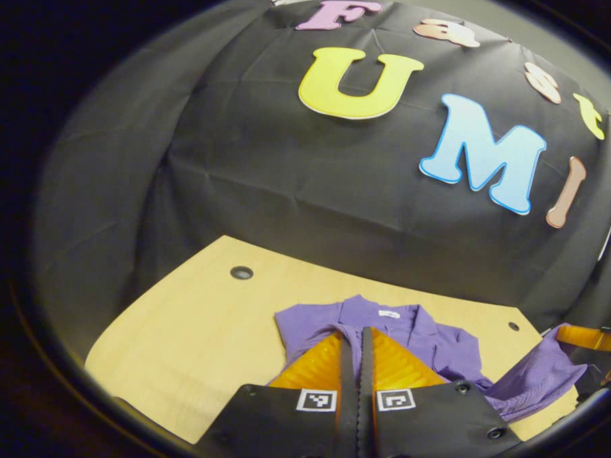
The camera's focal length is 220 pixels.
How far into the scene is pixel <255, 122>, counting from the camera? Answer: 60.0 centimeters
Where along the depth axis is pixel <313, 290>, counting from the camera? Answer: 53.0 centimeters
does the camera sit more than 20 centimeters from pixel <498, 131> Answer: Yes
